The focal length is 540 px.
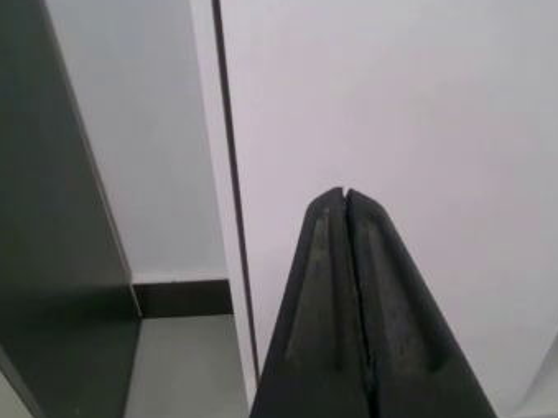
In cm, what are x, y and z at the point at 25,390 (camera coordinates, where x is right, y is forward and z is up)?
(-21.1, 45.8, -15.1)

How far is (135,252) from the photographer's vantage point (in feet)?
2.389

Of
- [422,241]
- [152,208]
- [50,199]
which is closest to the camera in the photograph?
[422,241]

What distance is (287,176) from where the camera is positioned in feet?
1.023

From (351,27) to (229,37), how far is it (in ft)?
0.184

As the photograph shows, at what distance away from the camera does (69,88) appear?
22.34 inches

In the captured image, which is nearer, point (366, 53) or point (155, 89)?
point (366, 53)

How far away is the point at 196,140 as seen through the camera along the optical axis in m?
0.611

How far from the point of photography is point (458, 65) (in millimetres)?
270

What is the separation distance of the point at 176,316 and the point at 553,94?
0.643m

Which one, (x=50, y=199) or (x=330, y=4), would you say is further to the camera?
(x=50, y=199)

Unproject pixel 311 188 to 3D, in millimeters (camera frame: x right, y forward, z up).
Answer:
(19, 317, 12)

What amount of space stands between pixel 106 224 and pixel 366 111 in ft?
1.515

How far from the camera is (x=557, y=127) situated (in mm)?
297

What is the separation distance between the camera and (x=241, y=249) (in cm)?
34.8

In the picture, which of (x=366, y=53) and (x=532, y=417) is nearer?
(x=366, y=53)

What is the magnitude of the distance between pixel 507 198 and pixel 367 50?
137mm

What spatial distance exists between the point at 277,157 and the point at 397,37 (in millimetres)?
88

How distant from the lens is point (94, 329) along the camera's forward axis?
62.1 cm

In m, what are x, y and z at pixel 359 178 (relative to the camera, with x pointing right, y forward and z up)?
(0.046, 0.314, 0.018)

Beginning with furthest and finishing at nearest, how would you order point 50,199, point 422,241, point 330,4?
point 50,199, point 422,241, point 330,4

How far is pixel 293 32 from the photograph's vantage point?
255 mm

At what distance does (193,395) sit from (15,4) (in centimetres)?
49.9
